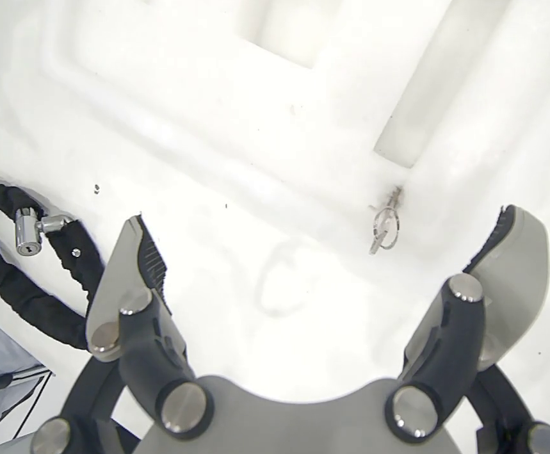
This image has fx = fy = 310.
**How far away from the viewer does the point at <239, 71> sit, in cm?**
17.2 centimeters

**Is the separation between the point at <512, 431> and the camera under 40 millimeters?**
no

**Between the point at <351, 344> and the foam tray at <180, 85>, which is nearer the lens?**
the foam tray at <180, 85>

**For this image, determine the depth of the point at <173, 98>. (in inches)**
7.5 inches

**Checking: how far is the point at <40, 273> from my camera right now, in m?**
0.373 meters

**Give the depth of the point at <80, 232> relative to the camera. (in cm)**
31.0 centimeters

